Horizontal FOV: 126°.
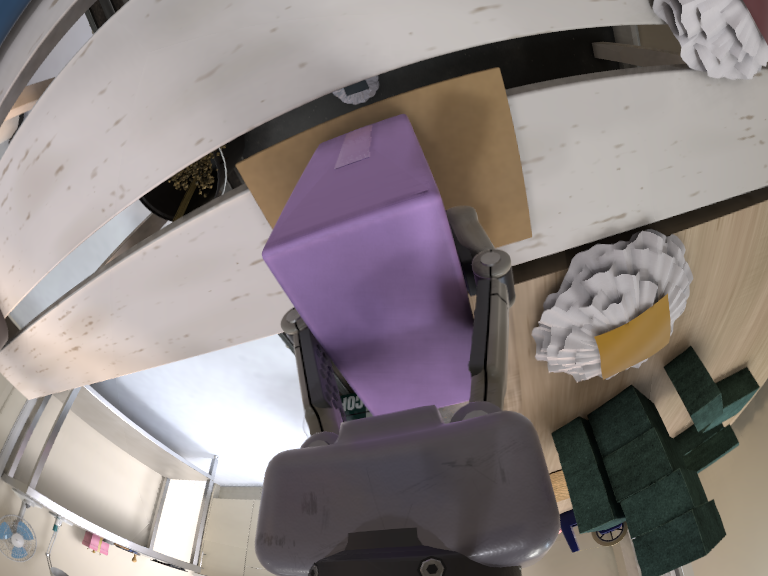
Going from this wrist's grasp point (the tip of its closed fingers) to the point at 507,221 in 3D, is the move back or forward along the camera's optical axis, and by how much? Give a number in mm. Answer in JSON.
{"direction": "forward", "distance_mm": 57}

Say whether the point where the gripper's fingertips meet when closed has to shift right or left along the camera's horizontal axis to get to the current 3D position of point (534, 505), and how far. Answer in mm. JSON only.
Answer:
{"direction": "right", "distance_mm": 18}

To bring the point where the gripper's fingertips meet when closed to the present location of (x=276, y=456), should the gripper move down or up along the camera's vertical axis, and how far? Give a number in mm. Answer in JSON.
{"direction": "down", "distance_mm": 43}

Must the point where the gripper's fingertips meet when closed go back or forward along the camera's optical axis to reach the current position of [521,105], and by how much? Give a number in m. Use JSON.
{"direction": "forward", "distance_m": 0.018}

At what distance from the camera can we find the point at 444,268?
0.083m

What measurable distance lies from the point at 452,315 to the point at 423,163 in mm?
42

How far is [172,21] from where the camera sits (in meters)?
0.112

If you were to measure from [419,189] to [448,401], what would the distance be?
0.259ft

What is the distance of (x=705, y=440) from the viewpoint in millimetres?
397

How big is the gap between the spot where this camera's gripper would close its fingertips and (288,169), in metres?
0.081

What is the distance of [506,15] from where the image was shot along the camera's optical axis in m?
0.119

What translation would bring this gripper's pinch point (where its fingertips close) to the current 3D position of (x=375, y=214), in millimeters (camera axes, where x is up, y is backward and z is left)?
(7, 55, 5)

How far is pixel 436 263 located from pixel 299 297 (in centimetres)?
3.6

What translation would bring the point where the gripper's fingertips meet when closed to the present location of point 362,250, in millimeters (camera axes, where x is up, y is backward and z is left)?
(0, 49, 8)

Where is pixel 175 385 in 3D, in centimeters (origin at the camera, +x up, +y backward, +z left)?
(-51.3, -155.9, 109.7)

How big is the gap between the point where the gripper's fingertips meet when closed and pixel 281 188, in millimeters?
83

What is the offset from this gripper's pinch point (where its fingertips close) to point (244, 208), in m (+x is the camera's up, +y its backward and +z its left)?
(0.035, -0.052, 0.081)

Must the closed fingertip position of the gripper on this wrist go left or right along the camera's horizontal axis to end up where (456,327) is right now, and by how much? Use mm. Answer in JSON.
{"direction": "right", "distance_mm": 17}

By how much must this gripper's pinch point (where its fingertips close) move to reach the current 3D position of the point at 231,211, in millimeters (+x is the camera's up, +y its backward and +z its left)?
(34, -52, 90)

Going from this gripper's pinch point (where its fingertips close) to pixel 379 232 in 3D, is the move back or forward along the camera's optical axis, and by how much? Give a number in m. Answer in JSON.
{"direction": "back", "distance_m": 0.052}
